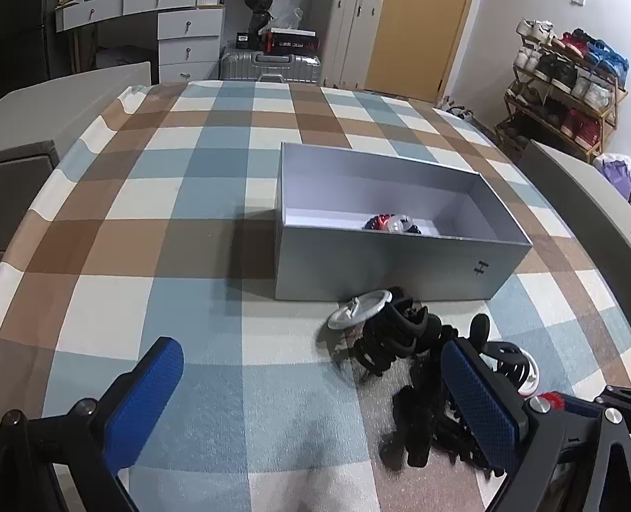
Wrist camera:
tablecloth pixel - x=190, y=232
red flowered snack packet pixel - can't see any red flowered snack packet
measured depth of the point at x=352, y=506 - 11.8 cm
